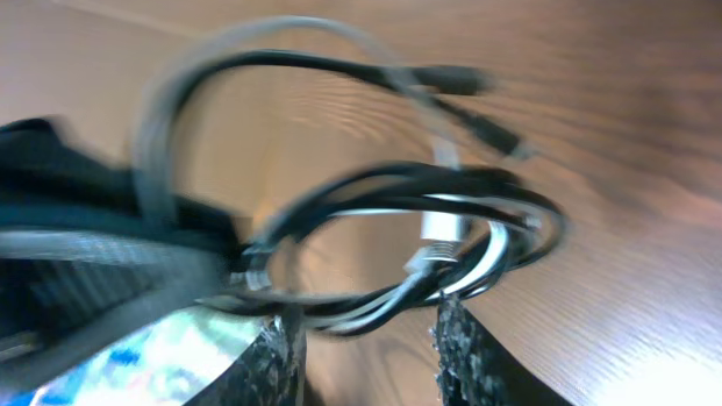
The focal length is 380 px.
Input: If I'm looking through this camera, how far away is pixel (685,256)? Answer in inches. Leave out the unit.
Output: 7
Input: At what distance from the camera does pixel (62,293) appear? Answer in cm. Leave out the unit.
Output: 10
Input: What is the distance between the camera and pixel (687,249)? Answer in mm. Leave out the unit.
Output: 185
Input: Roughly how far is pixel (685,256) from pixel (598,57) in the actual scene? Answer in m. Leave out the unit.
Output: 0.13
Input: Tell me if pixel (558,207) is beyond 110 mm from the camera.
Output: yes
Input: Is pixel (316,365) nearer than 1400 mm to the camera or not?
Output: yes
